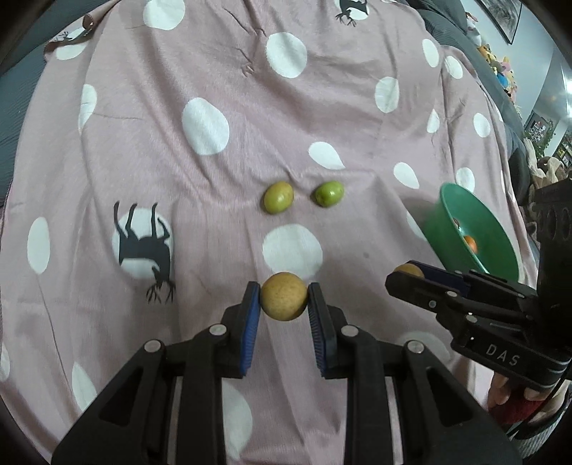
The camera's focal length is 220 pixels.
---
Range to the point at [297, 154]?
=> roughly 29.9 cm
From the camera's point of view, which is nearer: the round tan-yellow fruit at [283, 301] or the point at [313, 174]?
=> the round tan-yellow fruit at [283, 301]
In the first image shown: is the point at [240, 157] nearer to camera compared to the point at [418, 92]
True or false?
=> true
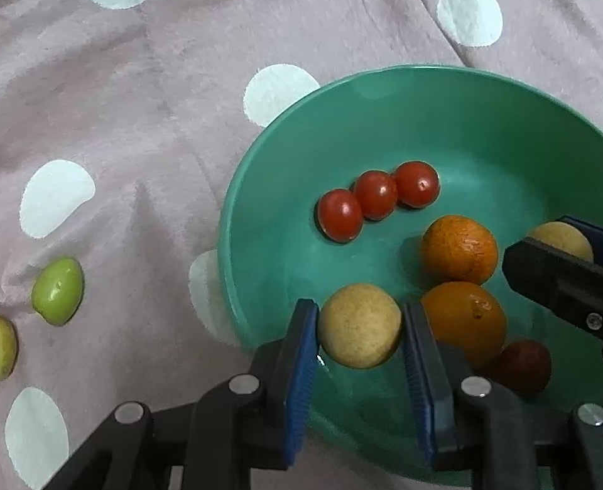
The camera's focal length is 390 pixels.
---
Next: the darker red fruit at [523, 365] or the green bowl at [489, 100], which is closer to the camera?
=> the darker red fruit
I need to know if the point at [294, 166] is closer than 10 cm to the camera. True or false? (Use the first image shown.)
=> false
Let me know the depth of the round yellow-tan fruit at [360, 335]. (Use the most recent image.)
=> roughly 10.4 cm
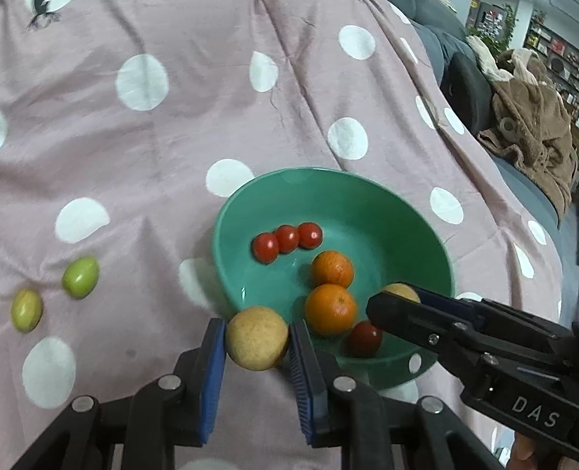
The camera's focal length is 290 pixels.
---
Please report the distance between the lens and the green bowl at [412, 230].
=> roughly 28.0 cm
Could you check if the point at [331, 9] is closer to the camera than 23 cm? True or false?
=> false
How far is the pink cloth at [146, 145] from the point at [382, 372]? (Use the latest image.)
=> roughly 34.3 cm
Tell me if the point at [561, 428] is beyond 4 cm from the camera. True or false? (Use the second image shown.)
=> true
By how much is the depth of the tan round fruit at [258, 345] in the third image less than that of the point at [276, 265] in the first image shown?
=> 12.9 cm
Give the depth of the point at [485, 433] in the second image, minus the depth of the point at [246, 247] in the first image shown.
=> -17.4 cm
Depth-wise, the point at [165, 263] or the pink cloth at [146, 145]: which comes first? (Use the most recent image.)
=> the point at [165, 263]
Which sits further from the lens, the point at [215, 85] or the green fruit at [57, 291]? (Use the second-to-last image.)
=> the point at [215, 85]
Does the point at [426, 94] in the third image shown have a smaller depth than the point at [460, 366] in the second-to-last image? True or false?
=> false
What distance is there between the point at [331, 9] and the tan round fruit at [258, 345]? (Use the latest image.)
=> roughly 52.9 cm
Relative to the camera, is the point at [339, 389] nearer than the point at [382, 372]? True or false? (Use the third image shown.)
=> true
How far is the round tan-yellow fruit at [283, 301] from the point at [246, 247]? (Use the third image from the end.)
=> roughly 14.1 cm
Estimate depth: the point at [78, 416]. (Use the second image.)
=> roughly 19.1 cm
